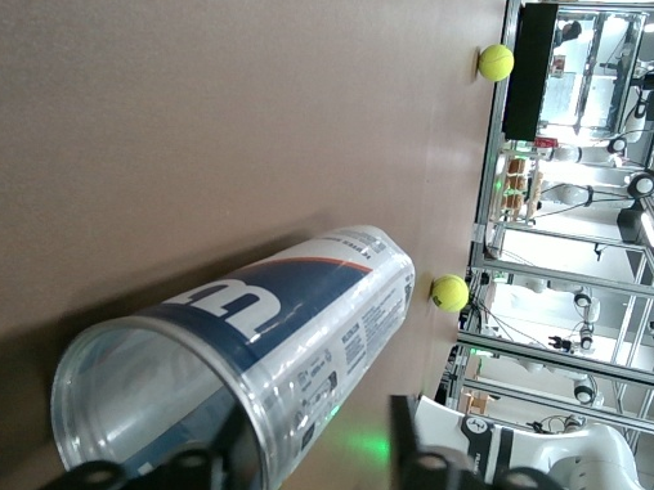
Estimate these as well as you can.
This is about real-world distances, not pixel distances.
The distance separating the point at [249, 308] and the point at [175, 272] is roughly 0.05 metres.
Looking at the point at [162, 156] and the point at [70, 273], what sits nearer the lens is the point at [70, 273].
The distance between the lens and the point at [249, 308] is 0.18 metres.
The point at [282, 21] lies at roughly 0.25 metres from the camera.
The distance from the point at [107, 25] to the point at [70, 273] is 0.08 metres.
